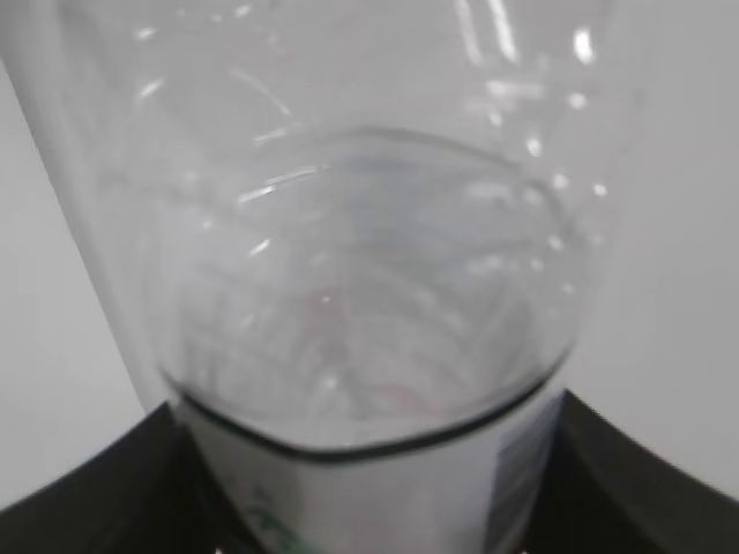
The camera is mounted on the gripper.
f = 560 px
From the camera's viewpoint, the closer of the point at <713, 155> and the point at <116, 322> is the point at <713, 155>.
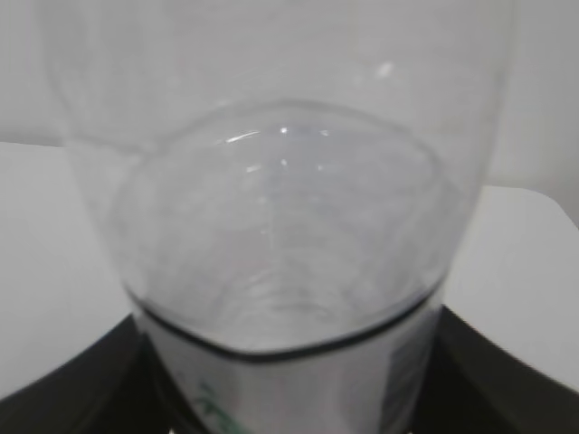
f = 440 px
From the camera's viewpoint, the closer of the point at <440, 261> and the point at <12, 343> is the point at <12, 343>.
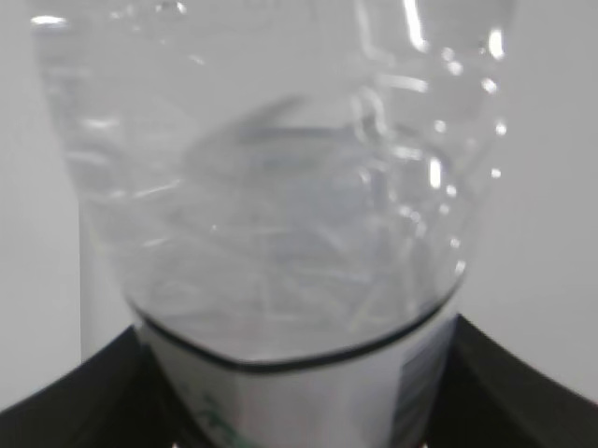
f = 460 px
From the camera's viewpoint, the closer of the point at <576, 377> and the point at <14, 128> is the point at <576, 377>.
